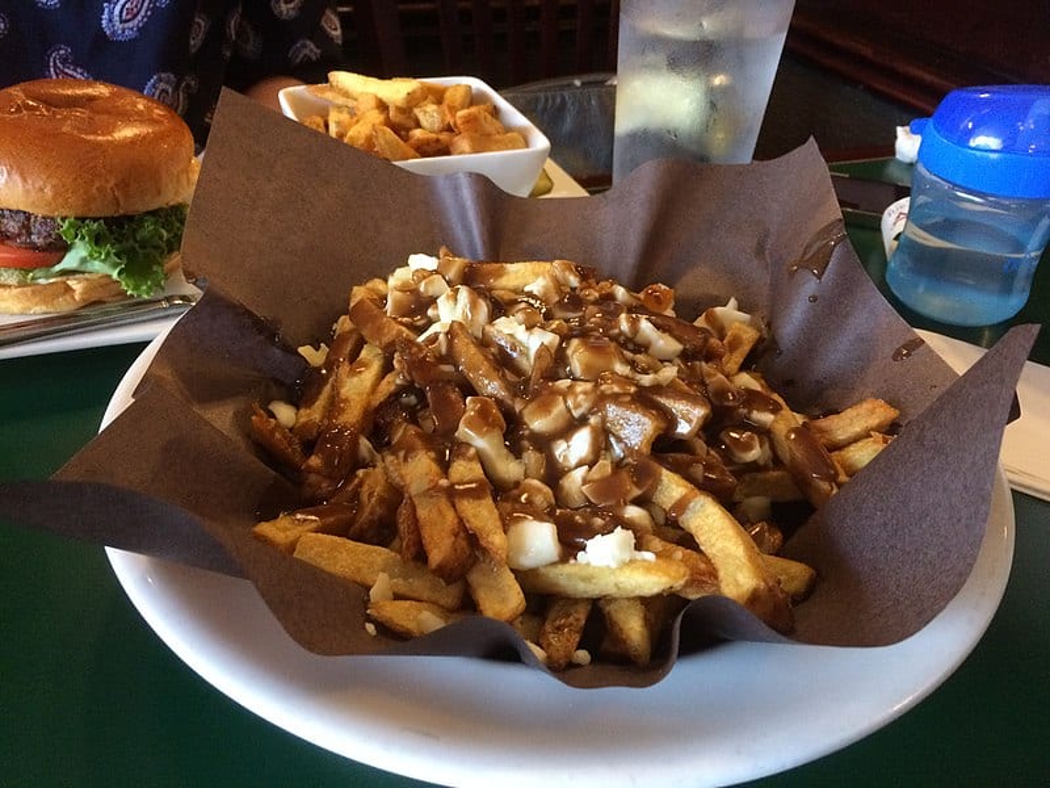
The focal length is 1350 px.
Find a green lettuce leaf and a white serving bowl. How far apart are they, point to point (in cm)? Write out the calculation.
Green lettuce leaf: at (121, 248), depth ≈ 58.8 cm
White serving bowl: at (488, 163), depth ≈ 61.6 cm
Offset across the image ≈ 16.5 cm
Depth offset = 61.6 - 58.8 = 2.8 cm
Straight-line distance = √(offset across the image² + depth offset²) = √(16.5² + 2.8²) = 16.7 cm
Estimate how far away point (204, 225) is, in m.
0.496
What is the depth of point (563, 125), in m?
0.804
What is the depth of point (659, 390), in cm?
44.8
